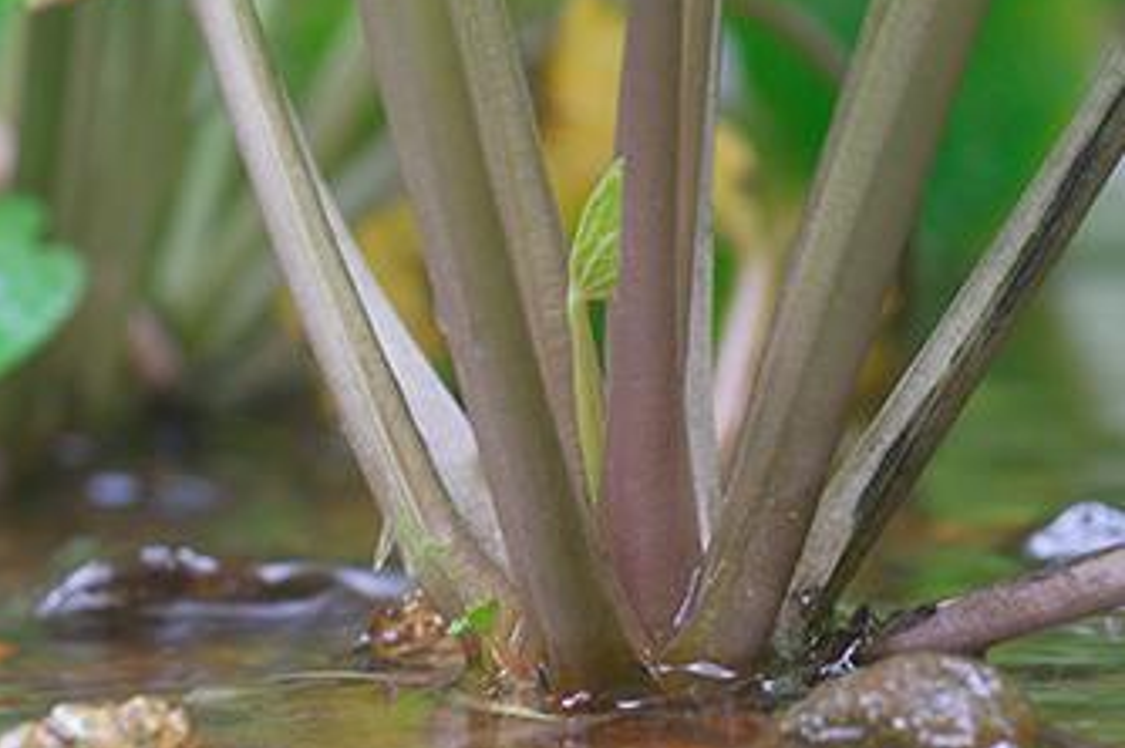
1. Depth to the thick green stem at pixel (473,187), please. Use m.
about 0.508 metres
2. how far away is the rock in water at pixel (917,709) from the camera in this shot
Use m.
about 0.499 metres
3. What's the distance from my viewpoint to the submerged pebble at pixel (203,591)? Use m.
about 0.623 metres
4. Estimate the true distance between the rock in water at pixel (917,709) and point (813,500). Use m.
about 0.037 metres
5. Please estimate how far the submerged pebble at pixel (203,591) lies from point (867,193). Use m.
about 0.148 metres
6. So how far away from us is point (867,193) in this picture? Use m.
about 0.517 metres
